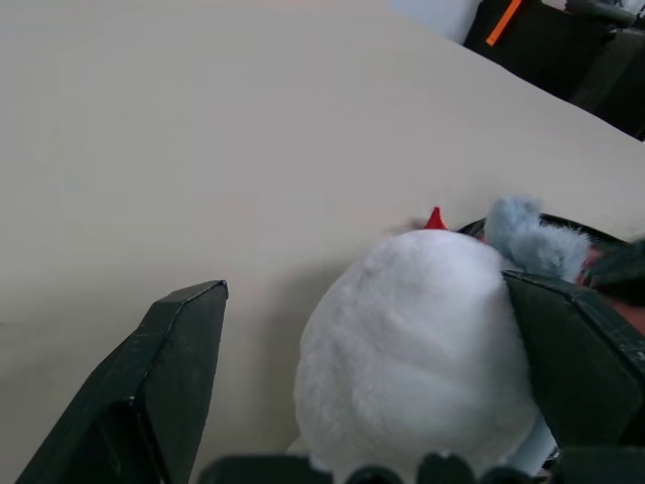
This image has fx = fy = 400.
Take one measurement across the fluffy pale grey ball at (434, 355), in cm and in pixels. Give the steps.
Actual size ≈ 5.8 cm
Endpoints: (294, 388), (519, 336)
Size in the image = √((519 - 294)² + (388 - 336)²) = 231 px
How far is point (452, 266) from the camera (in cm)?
9.9
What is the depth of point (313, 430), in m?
0.098
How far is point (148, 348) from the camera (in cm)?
6.7
